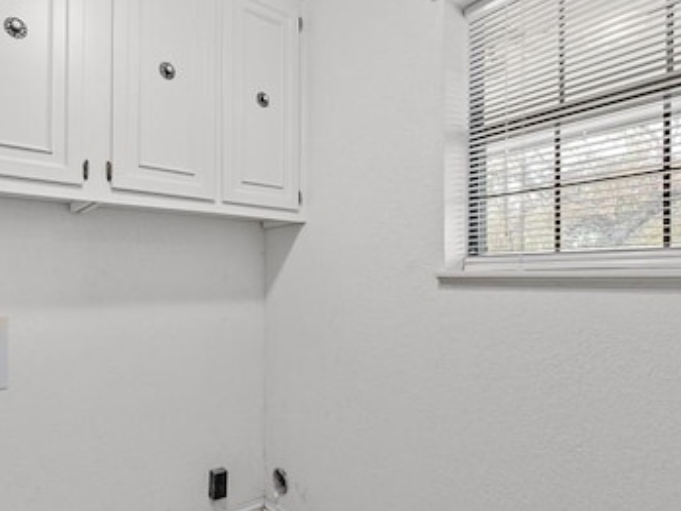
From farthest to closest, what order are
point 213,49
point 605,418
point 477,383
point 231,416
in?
point 231,416 → point 213,49 → point 477,383 → point 605,418

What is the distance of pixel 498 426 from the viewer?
1.46 m

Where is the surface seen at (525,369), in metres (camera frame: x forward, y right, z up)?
(1.42, 0.51, -0.33)

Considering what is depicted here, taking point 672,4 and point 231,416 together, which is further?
point 231,416

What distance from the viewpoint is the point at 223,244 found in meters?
2.15

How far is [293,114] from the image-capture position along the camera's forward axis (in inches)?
82.4

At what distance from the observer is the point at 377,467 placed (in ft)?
5.83

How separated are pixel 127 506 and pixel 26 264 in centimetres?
108

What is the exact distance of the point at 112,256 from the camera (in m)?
1.77

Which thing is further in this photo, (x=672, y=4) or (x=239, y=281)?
(x=239, y=281)

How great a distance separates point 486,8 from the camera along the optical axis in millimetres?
1655

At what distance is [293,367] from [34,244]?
122 cm

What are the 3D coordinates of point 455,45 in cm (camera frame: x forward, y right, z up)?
(167, 36, 69)

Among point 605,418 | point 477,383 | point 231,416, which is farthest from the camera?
point 231,416

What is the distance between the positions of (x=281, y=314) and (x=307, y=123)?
2.93 feet

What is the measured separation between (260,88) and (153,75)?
1.58ft

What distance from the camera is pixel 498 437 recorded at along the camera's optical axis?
1.46 metres

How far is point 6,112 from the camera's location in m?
1.28

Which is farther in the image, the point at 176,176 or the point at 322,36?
the point at 322,36

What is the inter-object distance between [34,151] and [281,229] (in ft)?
3.73

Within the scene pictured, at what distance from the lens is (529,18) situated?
5.11 feet

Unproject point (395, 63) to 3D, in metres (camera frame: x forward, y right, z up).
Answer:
(1.79, 0.17, 0.70)

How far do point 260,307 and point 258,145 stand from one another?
2.65 ft
